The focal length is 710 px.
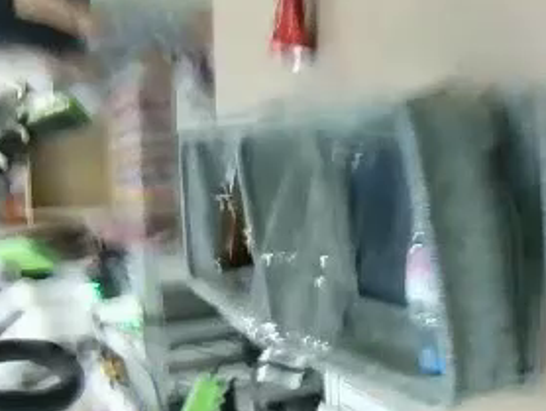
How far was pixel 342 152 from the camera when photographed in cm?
68.6

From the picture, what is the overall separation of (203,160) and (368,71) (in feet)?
1.23

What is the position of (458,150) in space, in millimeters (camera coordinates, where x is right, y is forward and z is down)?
(115, 429, -34)

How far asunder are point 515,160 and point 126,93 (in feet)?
6.39

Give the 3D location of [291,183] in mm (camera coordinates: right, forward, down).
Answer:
(18, 695, -21)

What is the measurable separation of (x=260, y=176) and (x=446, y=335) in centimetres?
30.0

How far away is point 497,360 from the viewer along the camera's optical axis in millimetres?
444

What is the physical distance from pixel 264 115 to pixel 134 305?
1.58m

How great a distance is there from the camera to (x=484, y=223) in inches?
17.02

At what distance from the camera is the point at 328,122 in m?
0.52

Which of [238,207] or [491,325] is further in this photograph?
[238,207]

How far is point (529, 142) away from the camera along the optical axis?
45.7 centimetres

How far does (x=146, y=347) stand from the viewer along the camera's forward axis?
2323 mm

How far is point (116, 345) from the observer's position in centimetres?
241.7

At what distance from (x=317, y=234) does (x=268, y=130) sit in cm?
13.3

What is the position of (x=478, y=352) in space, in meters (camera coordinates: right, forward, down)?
(0.130, 0.436, 0.096)

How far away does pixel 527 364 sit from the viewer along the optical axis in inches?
18.39

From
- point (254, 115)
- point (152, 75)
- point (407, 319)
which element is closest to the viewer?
point (407, 319)

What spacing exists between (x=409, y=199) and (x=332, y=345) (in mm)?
156

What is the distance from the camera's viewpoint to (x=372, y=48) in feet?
2.15

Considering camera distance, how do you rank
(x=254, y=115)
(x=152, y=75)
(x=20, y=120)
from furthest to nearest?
1. (x=152, y=75)
2. (x=254, y=115)
3. (x=20, y=120)

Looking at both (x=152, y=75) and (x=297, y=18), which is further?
(x=152, y=75)

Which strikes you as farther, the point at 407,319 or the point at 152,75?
the point at 152,75
